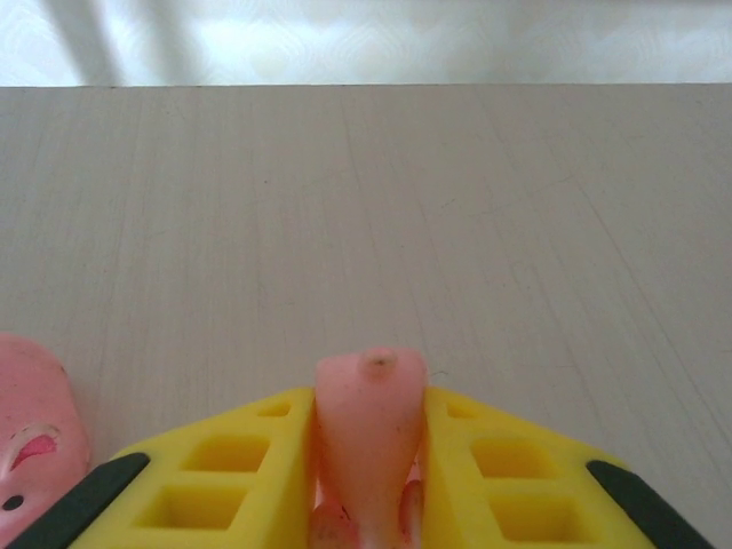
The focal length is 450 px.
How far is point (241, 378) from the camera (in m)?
0.12
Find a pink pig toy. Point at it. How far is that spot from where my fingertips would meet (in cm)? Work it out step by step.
Where the fingertips would meet: pixel (368, 412), depth ≈ 9.5 cm
Pink pig toy: pixel (370, 394), depth ≈ 8.3 cm
Ahead = object depth - fingertip depth = 8.3 - 9.5 = -1.2 cm
Right of the fingertips ≈ 0.0 cm
Down from the fingertips ≈ -0.7 cm
Total distance = sqrt(ahead^2 + right^2 + down^2) = sqrt((-1.2)^2 + 0.0^2 + (-0.7)^2) = 1.4 cm
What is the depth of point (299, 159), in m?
0.17
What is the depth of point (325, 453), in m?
0.09
